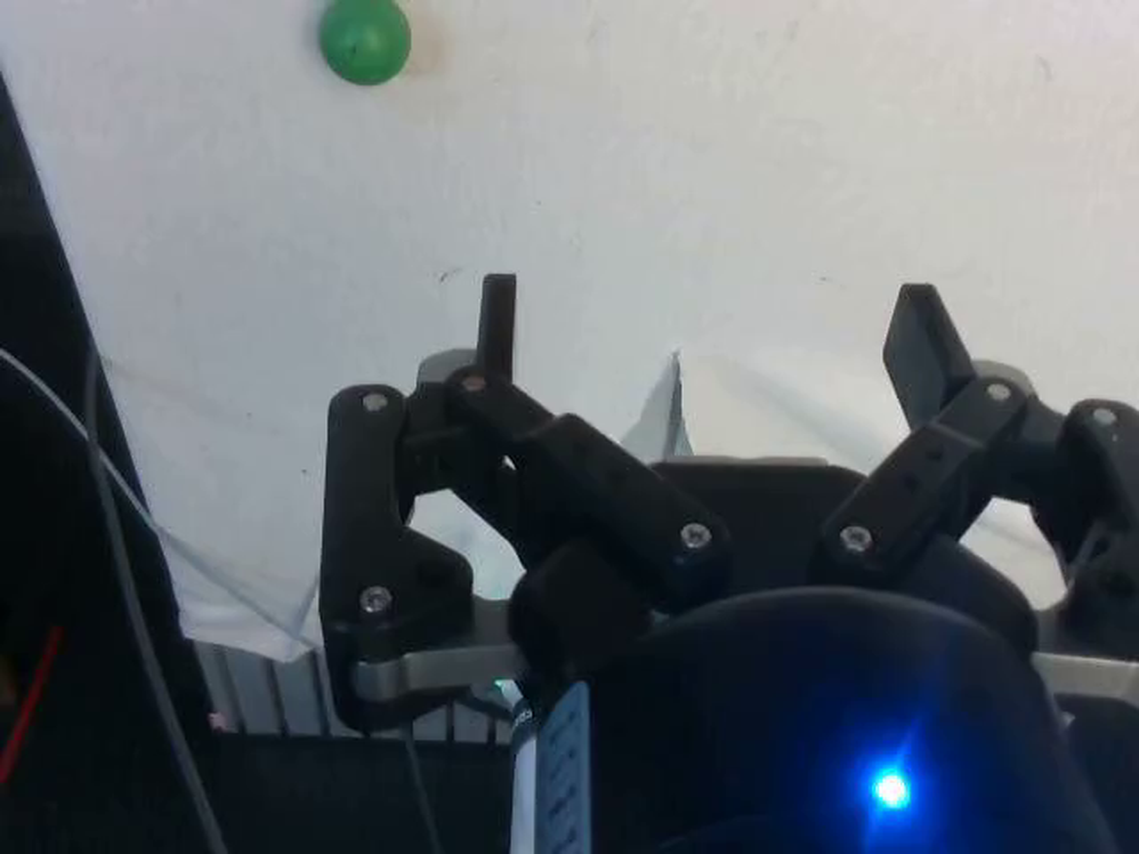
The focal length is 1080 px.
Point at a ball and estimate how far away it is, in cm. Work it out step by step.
Pixel: (365, 40)
Endpoints: (319, 43), (411, 43)
Size in pixels = 411 − 319 = 92 px
Actual size ≈ 4.3 cm
Depth = focal length × actual size / size in pixels = 1080 × 4.3 / 92 = 50.5 cm
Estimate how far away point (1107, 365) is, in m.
0.697
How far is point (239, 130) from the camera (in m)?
0.585
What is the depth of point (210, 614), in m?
0.902
